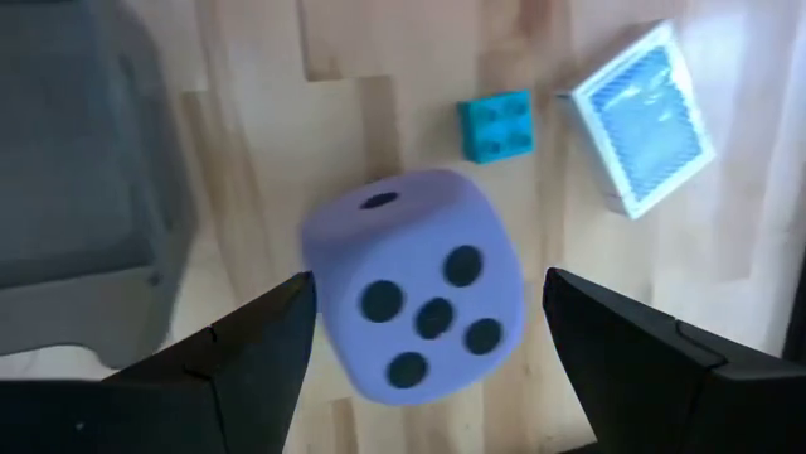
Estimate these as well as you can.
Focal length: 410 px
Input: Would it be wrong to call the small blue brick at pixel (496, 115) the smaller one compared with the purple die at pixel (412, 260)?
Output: No
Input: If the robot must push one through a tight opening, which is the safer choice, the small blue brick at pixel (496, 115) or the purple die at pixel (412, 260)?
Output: The small blue brick
